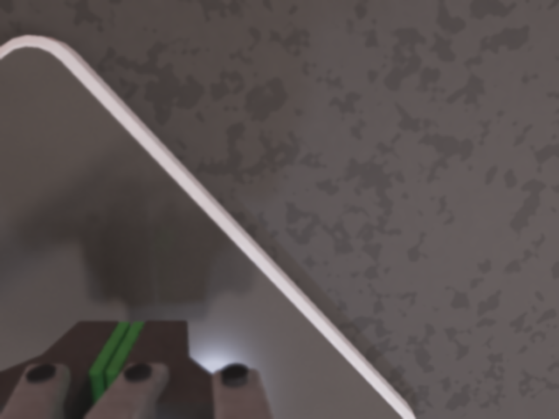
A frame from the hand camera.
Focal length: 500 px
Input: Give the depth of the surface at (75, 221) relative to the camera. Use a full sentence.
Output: The surface at (75, 221) sits 0.114 m from the camera.
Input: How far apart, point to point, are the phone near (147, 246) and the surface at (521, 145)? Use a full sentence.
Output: Taking depth into account, the phone near (147, 246) and the surface at (521, 145) are 0.095 m apart.
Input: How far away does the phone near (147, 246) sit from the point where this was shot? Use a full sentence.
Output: Relative to the camera, the phone near (147, 246) sits at a depth of 0.117 m.
